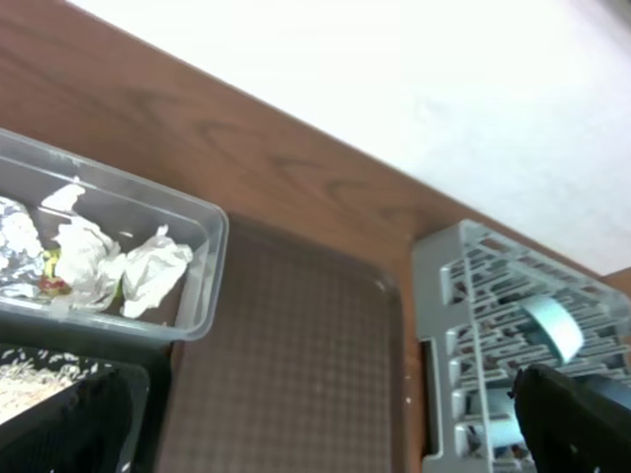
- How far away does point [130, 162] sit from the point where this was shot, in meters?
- approx. 0.495 meters
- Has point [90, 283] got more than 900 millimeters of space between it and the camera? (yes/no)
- no
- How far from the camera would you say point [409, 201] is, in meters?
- approx. 0.742 meters
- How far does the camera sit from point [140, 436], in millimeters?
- approx. 384 millimeters
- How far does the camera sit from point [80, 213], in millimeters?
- approx. 412 millimeters
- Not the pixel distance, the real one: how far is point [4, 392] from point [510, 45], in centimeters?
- approx. 65.6 centimeters
